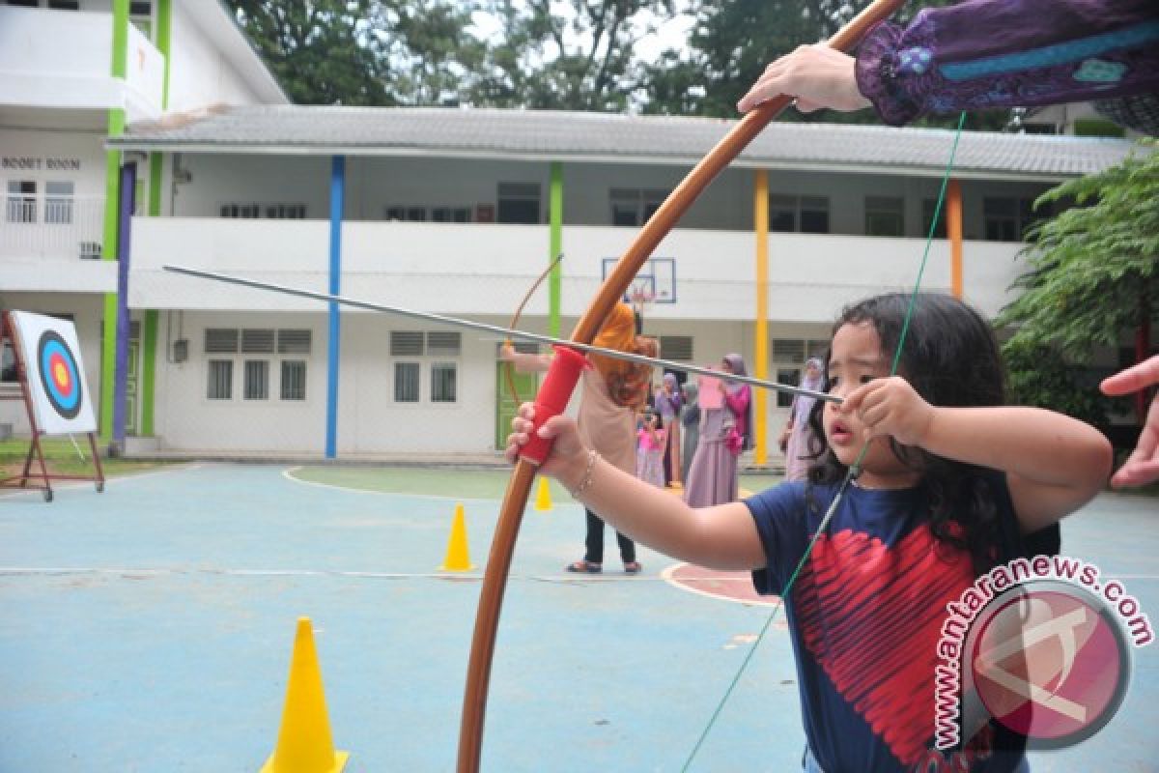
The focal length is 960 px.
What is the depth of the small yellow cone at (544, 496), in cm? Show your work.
Endpoints: (543, 477), (543, 511)
Real size ≈ 29.6 cm
Size in pixels = 511 - 477 = 34 px
Distance = focal length × real size / size in pixels = 960 × 29.6 / 34 = 835.8 cm
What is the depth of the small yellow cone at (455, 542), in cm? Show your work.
Endpoints: (457, 503), (457, 572)
Real size ≈ 37.2 cm
Size in pixels = 572 - 503 = 69 px
Distance = focal length × real size / size in pixels = 960 × 37.2 / 69 = 517.6 cm
